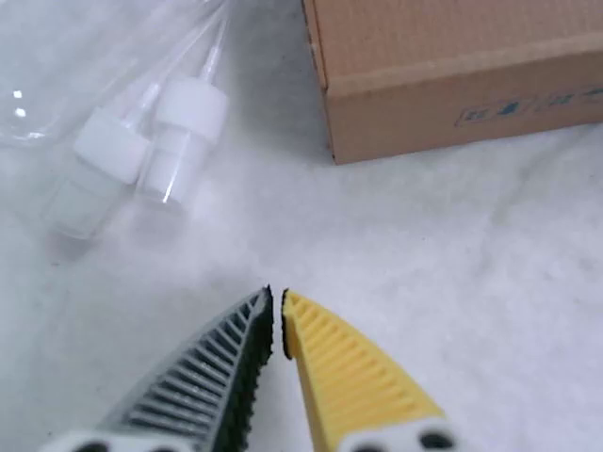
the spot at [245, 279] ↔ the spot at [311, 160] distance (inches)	2.2
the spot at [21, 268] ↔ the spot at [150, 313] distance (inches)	2.3
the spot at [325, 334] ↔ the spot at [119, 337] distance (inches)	3.9
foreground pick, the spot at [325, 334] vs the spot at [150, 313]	spot at [325, 334]
